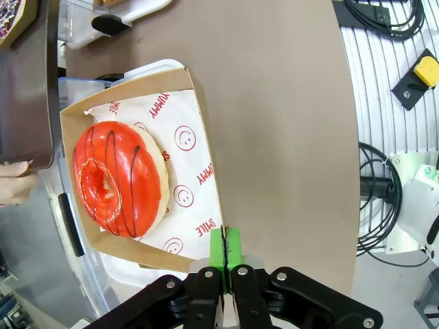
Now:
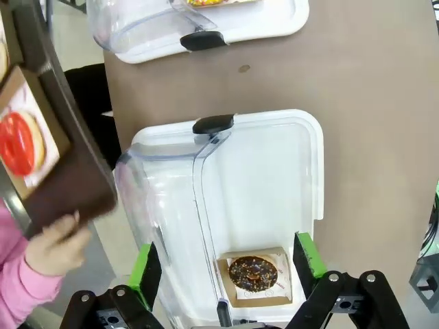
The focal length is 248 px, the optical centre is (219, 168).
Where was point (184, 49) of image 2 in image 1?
[102, 34]
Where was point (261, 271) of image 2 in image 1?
hidden
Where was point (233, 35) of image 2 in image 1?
[128, 17]
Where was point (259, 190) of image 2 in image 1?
hidden
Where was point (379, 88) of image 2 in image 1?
[249, 30]
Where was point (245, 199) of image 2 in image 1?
hidden
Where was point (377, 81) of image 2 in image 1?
[246, 25]
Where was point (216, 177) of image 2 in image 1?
hidden
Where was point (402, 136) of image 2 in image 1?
[283, 72]
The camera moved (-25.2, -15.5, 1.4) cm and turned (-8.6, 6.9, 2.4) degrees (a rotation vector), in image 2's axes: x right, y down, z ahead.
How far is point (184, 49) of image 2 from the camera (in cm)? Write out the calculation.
Match in image 1: (102, 34)
Lens distortion: too large to triangulate
Depth ≈ 33.2 cm
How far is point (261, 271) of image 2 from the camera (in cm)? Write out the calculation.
Match in image 1: hidden, so can't triangulate
Depth ≈ 42.2 cm
